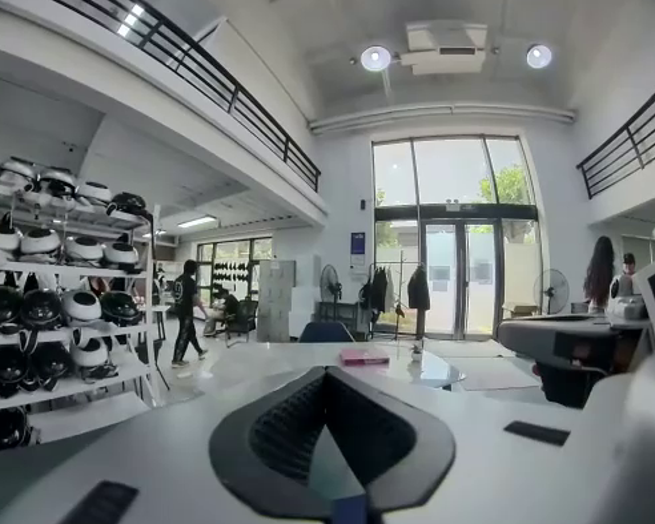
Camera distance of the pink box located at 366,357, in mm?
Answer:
995 millimeters
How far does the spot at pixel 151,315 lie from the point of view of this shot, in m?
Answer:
1.281 meters
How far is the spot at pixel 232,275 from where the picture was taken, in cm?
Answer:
570.4 centimeters
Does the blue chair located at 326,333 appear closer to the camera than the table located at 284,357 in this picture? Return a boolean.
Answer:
false
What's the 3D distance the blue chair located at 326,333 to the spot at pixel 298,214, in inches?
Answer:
106.9 inches
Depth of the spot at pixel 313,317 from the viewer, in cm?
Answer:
396.1 centimeters
